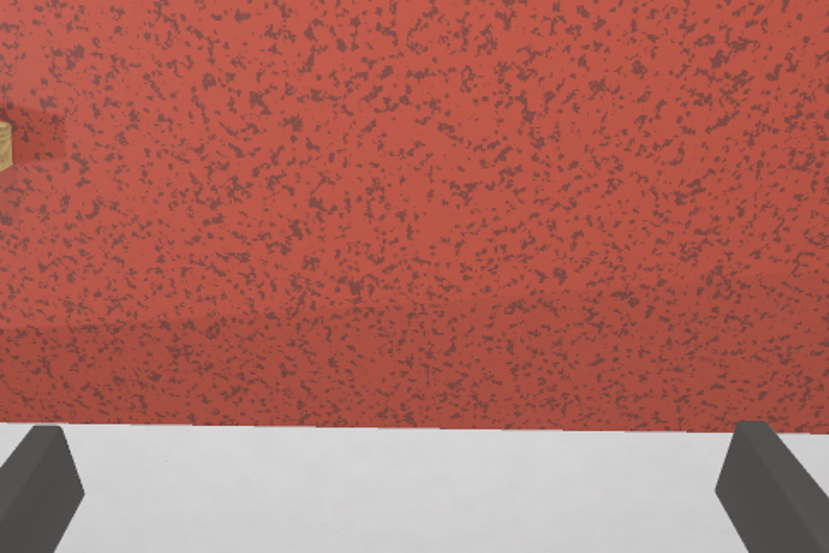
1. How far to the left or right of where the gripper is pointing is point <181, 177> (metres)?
Left: 0.088 metres
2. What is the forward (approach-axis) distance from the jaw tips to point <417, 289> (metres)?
About 0.163 metres
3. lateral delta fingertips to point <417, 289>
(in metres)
Right: 0.010 metres
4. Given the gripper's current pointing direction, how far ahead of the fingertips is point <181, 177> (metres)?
About 0.168 metres
